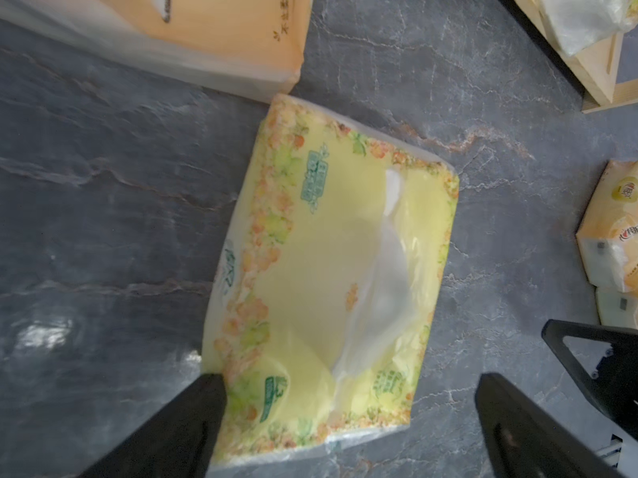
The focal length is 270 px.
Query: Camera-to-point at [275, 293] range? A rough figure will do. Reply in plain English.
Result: From where the picture was taken, the point at [275, 293] is about 94 mm away.
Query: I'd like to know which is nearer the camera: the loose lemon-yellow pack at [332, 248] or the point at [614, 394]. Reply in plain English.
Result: Of the point at [614, 394] and the loose lemon-yellow pack at [332, 248], the one nearer the lens is the loose lemon-yellow pack at [332, 248].
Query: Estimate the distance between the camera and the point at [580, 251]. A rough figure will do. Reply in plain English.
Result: The z-distance from the camera to the point at [580, 251] is 298 mm.
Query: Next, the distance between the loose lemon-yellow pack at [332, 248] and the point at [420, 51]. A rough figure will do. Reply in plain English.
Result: The distance separating the loose lemon-yellow pack at [332, 248] and the point at [420, 51] is roughly 145 mm.
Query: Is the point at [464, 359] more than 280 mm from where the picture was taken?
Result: nope
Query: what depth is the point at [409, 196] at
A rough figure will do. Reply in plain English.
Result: Measured from the camera, the point at [409, 196] is 111 mm away.
